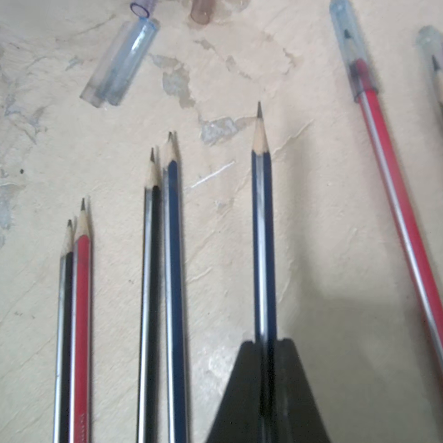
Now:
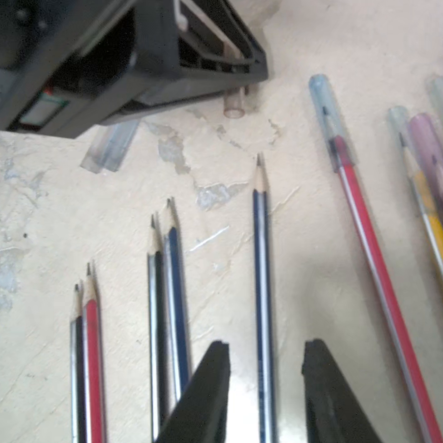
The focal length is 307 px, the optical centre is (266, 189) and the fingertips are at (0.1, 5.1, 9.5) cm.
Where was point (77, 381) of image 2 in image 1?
[64, 321]
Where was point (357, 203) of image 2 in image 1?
[380, 133]
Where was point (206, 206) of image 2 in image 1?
[211, 141]
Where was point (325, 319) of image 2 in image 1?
[336, 262]
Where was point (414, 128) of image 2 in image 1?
out of view
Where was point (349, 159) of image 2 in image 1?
[372, 86]
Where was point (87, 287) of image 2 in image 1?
[80, 223]
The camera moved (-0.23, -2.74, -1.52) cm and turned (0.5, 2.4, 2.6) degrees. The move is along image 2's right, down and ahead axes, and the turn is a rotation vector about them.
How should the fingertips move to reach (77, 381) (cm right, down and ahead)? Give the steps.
In image 1: (64, 321)
Lens distortion: small, but non-square pixels can throw off triangulation
Depth ≈ 15.0 cm
Right of the camera ≈ -9.3 cm
Down from the camera ≈ 8.8 cm
From the fingertips = (right, down, depth) - fingertips = (-9.3, 8.8, 15.0) - (0.1, 5.1, 9.5) = (-9.4, 3.7, 5.5) cm
Is that point where the fingertips would close? no
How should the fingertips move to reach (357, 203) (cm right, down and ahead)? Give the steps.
In image 1: (380, 133)
Lens distortion: small
Without the rotation = (380, 133) rotated by (-0.5, -2.4, -2.6) degrees = (363, 132)
Shift in y = 132 - 203 = -71 px
Pixels from centre = 132 - 189 = -57 px
Depth = (focal length · move down - pixels from centre · move ahead) / shift = (307 · (-2.74) - (-57) · (-1.52)) / (-71) = (-841.18 - 86.64) / (-71) = -927.82 / (-71) = 13.1 cm
Right of the camera = (x - centre x) · depth / focal length = (357 - 266) · 13.1 / 307 = 3.9 cm
Down from the camera = (y - centre y) · depth / focal length = (203 - 189) · 13.1 / 307 = 0.6 cm
From the fingertips = (right, down, depth) - fingertips = (3.9, 0.6, 13.1) - (0.1, 5.1, 9.5) = (3.8, -4.5, 3.6) cm
Is that point where the fingertips would close? no
